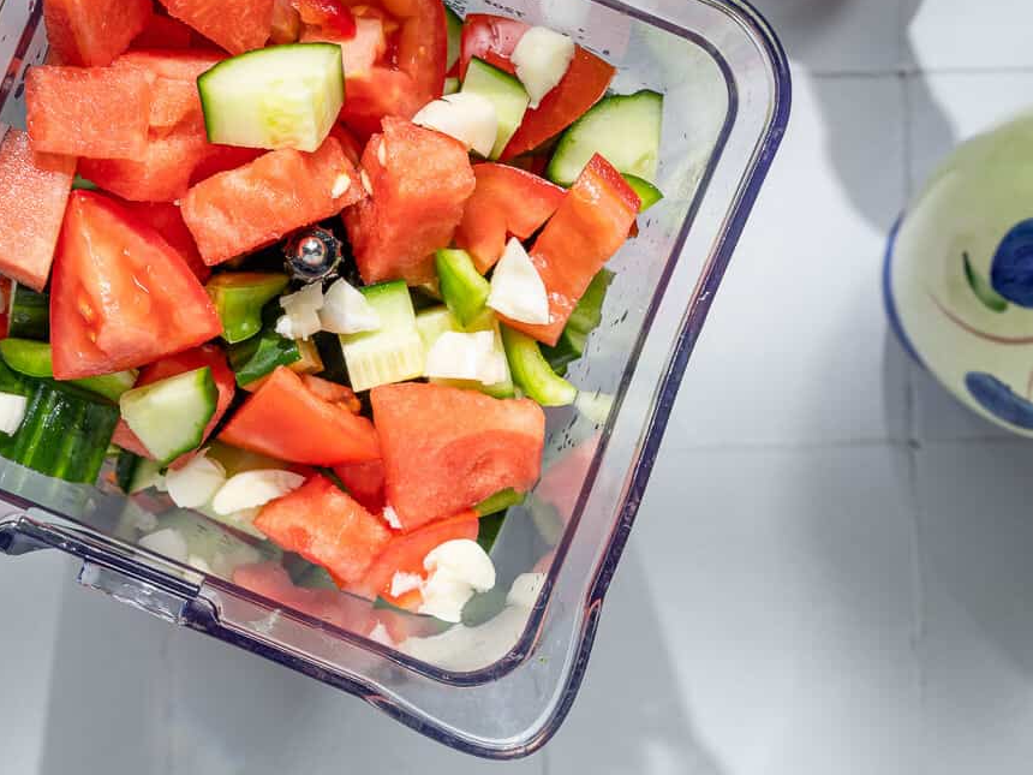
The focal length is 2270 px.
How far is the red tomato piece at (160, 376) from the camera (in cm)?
49.2
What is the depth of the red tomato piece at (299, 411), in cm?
48.7
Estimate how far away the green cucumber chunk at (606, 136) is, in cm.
50.2
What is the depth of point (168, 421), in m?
0.48
